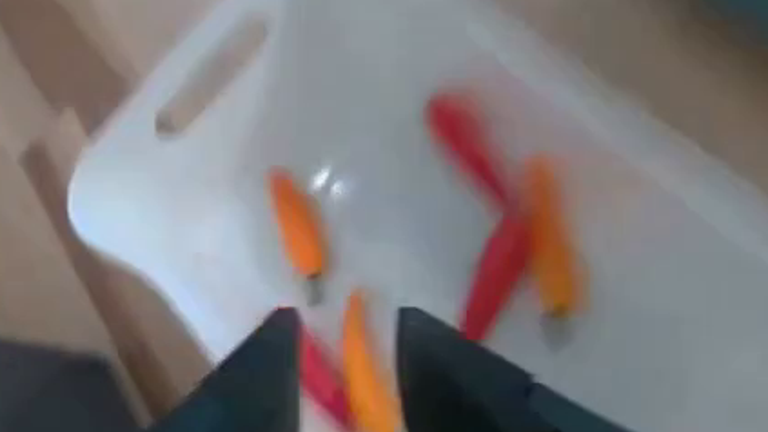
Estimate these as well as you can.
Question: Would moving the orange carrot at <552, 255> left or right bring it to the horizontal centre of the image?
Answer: left

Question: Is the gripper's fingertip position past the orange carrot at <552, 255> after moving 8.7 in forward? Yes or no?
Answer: Yes.

